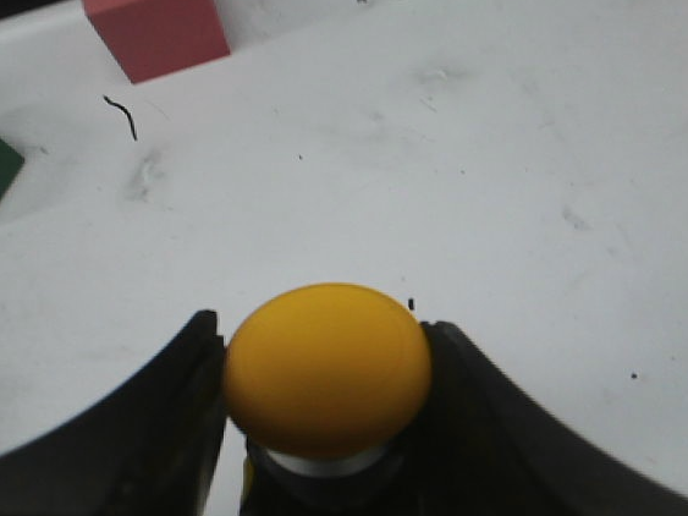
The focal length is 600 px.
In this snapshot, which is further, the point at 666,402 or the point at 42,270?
the point at 42,270

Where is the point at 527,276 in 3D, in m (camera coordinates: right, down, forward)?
(0.089, 0.009, 0.296)

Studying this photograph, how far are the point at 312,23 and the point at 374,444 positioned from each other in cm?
29.9

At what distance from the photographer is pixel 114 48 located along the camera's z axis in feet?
0.994

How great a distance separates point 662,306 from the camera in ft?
0.950

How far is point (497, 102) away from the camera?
326 mm

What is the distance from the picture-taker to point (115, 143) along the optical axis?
328 millimetres

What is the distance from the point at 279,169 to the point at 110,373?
0.132 metres

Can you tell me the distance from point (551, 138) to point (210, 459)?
268 millimetres

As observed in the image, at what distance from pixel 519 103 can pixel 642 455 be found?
181 mm

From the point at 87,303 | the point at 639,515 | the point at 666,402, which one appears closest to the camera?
the point at 639,515

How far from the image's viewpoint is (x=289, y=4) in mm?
349

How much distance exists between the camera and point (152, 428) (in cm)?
7.7

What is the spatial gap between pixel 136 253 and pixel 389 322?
231 millimetres

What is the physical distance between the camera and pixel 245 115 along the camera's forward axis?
1.081 ft

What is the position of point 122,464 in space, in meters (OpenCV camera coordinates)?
(-0.025, 0.023, 0.069)

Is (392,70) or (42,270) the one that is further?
(392,70)

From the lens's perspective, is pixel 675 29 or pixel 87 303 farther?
pixel 675 29

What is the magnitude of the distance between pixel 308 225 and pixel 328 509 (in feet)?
0.684

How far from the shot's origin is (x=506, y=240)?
0.302 meters

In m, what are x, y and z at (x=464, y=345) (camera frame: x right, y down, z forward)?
(0.020, 0.015, 0.103)

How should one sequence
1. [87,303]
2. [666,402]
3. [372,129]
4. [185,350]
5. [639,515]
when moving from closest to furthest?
[639,515] < [185,350] < [666,402] < [87,303] < [372,129]

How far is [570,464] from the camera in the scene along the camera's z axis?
0.074 meters
